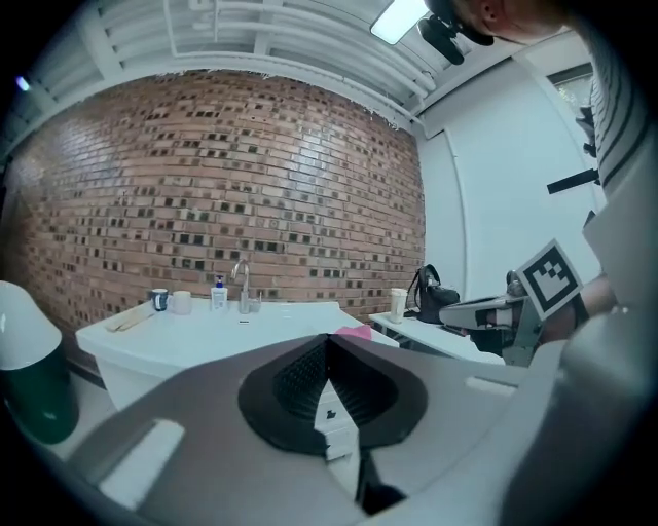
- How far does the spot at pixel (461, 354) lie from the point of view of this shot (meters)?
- Estimated at 0.429 meters.
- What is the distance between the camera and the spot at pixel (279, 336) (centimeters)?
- Its depth is about 51.7 centimeters.
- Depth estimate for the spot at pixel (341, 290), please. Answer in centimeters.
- Maybe 95.3 centimeters.
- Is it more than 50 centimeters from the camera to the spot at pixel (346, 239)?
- Yep.
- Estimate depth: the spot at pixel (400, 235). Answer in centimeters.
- Looks like 116.5 centimeters.
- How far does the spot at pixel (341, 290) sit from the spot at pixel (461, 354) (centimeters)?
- My estimate is 69.5 centimeters.
